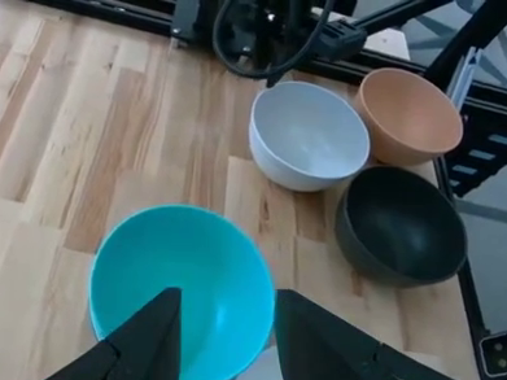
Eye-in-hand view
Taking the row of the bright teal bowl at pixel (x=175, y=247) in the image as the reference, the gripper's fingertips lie below it.
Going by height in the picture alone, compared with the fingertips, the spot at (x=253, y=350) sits lower.
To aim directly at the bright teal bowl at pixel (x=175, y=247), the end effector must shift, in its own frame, down.
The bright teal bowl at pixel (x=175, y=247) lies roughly 0.277 meters from the fingertips.
